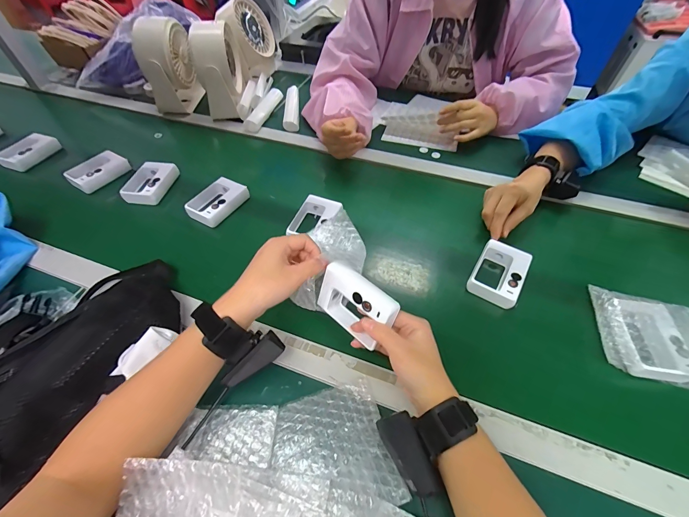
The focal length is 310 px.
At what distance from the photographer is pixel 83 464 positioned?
0.263 meters

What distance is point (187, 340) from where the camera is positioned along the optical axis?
316 mm

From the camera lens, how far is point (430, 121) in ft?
2.161

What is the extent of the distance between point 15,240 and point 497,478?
71.9 cm

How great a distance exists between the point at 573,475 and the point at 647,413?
0.236m

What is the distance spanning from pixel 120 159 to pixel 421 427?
2.288 feet

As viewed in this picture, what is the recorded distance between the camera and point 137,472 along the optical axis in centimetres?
26.9

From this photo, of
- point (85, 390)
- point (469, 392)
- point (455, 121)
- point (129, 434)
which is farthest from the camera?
point (455, 121)

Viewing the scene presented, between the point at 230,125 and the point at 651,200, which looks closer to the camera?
the point at 651,200

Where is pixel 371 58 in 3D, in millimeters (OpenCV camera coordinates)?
(64, -466, 724)

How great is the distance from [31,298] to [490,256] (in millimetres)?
638

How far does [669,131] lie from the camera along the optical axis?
2.091 feet

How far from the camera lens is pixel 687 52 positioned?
543 mm

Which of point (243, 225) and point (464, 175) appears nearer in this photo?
point (243, 225)

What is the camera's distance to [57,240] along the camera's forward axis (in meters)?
0.560

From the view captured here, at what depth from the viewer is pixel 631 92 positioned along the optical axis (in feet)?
1.885

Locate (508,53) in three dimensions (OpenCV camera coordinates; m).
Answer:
(0.377, -0.471, 0.715)

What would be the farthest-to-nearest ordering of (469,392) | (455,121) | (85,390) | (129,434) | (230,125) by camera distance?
(230,125)
(455,121)
(469,392)
(85,390)
(129,434)

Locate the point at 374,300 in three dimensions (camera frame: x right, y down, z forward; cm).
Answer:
(3.2, 4.5, 33.6)

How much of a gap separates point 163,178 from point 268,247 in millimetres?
376

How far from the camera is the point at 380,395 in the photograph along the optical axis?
358 mm

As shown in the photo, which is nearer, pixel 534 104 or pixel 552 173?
pixel 552 173

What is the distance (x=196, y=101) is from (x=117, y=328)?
0.633 metres
